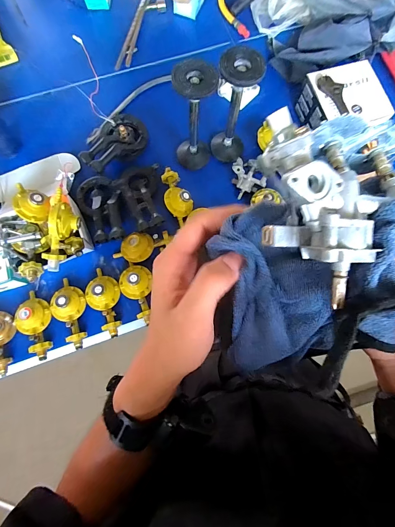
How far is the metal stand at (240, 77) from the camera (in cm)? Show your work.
Edges: (249, 47), (218, 160)
True span: about 29.3 cm
Apparent span = sqrt((249 - 218)^2 + (160 - 47)^2) = 117 px
Focal length: about 290 px
Distance from the camera = focal length * true span / apparent span = 290 * 29.3 / 117 = 72.6 cm
